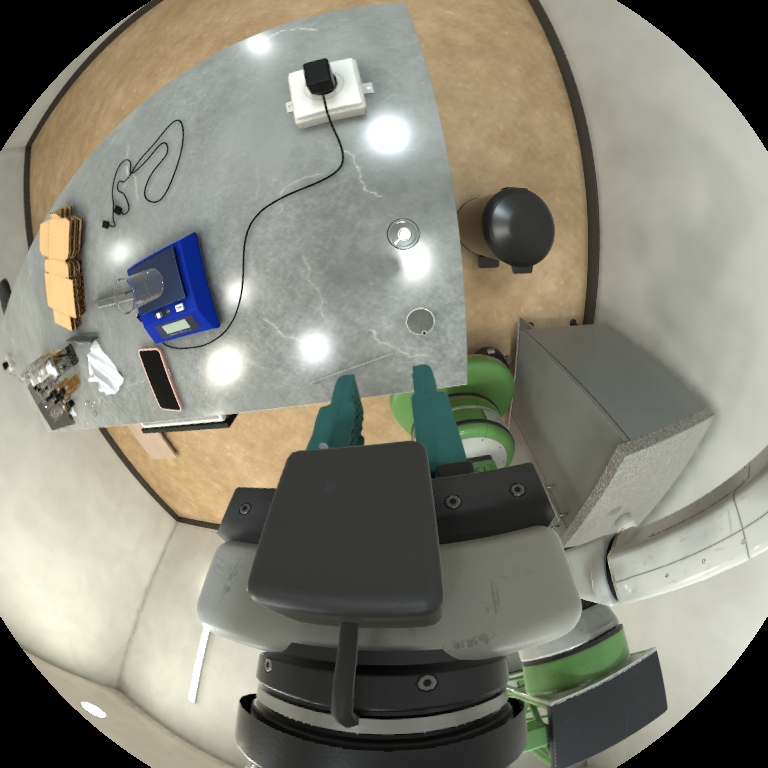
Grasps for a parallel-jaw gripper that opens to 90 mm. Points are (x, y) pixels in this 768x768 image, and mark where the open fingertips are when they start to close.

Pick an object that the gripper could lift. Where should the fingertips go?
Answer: [[418, 344], [425, 304]]

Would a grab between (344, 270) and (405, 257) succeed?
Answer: No

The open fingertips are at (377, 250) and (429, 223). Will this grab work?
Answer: Yes

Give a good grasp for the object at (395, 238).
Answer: [[400, 256], [403, 211]]

